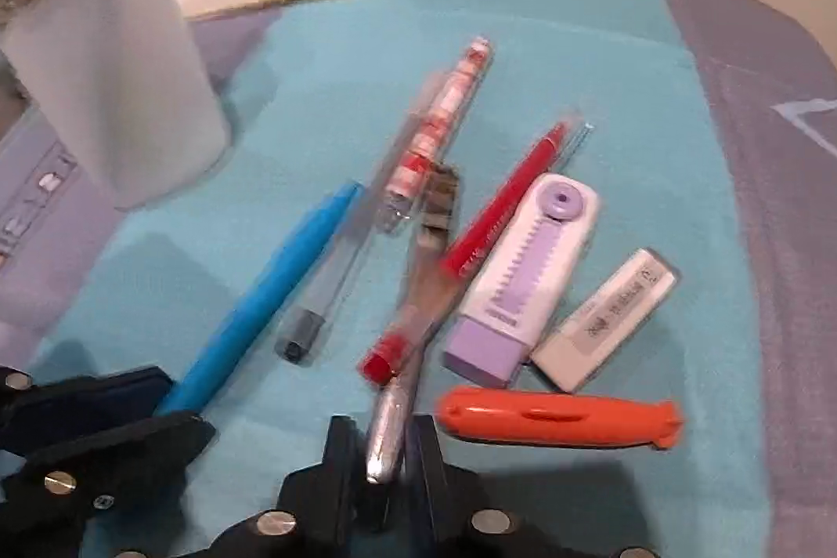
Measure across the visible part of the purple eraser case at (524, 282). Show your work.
Physical size ≈ 2.4 cm
Edge pixels: (488, 260), (558, 302)
Apparent size = √((558 − 488)² + (302 − 260)²) = 82 px
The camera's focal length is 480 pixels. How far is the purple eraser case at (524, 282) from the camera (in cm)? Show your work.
Depth = focal length × physical size ÷ apparent size = 480 × 2.4 ÷ 82 = 14.0 cm
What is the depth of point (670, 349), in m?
0.130
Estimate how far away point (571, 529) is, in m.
0.108
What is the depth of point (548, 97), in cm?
19.5
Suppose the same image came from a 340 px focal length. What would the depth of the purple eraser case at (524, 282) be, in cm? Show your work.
Depth = focal length × physical size ÷ apparent size = 340 × 2.4 ÷ 82 = 10.0 cm
